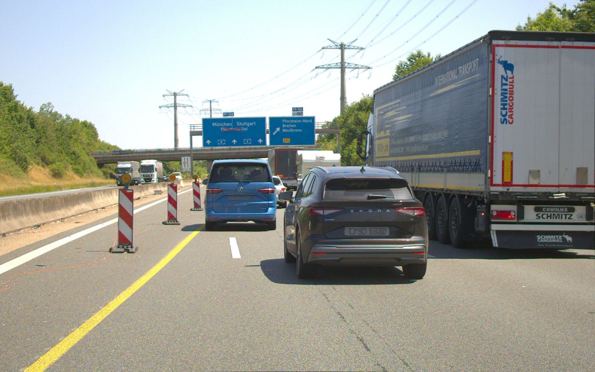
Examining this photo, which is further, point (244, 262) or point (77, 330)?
point (244, 262)

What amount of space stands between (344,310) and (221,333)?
2112mm

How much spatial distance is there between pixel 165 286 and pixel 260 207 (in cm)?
1319

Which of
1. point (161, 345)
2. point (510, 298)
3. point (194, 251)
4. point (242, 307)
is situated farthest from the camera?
point (194, 251)

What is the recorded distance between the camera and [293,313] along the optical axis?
11.3 metres

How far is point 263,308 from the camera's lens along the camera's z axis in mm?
11761

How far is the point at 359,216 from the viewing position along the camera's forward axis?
1394 cm

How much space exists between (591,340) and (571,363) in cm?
122

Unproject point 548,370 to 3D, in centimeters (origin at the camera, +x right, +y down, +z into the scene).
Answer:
(196, 144, 821)

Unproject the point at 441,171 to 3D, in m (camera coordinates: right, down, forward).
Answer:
(3.23, -0.24, 23.49)

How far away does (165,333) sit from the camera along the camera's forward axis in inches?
391

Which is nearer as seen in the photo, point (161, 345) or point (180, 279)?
point (161, 345)

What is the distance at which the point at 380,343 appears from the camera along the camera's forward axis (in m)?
9.41

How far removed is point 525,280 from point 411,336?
5.62 meters

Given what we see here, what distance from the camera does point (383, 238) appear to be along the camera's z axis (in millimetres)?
13939

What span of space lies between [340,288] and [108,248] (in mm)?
7651

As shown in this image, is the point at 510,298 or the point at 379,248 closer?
the point at 510,298

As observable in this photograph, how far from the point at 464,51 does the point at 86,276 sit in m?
9.99

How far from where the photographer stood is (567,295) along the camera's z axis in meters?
13.2

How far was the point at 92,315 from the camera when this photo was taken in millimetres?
11209

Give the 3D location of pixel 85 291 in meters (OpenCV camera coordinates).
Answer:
(-2.62, 1.36, 13.29)

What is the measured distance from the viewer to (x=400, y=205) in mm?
13826

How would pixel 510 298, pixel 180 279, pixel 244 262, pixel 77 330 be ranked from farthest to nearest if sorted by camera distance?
pixel 244 262, pixel 180 279, pixel 510 298, pixel 77 330
